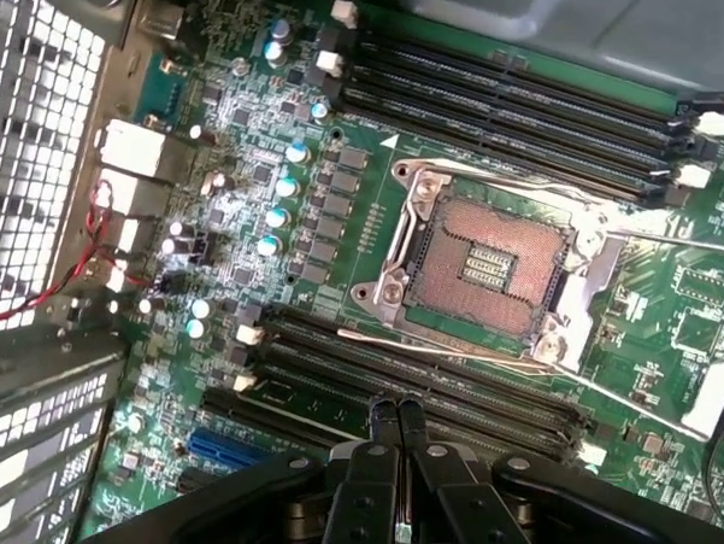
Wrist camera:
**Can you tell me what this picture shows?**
A black two-fingered gripper is held over a green computer motherboard inside a metal case, with a processor socket, long black memory slots and red and black wires in view.

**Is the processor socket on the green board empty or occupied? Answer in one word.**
Empty

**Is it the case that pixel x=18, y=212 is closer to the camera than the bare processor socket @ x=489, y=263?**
yes

